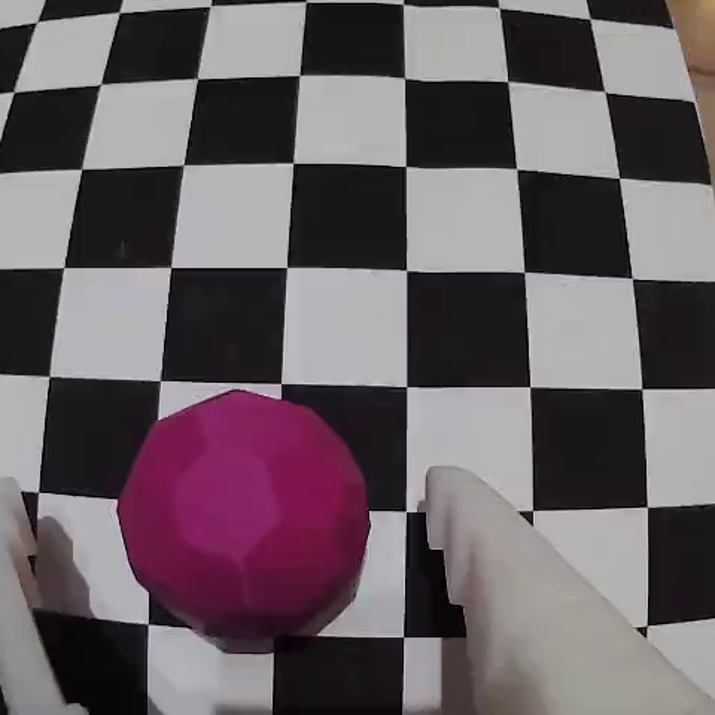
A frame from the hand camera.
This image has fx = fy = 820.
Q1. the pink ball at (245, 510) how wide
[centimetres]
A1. My estimate is 3 centimetres.

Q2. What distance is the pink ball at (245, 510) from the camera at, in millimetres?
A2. The camera is 97 millimetres from the pink ball at (245, 510).

